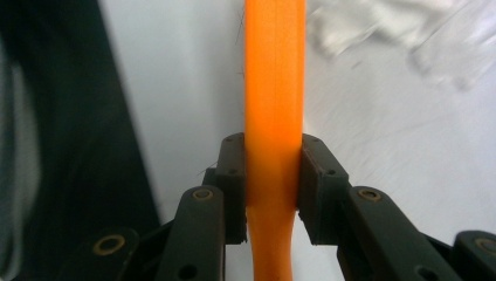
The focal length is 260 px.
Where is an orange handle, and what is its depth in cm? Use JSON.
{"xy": [274, 26], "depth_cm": 8.4}
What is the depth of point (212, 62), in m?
0.171
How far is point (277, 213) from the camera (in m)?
0.095
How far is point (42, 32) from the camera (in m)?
0.179
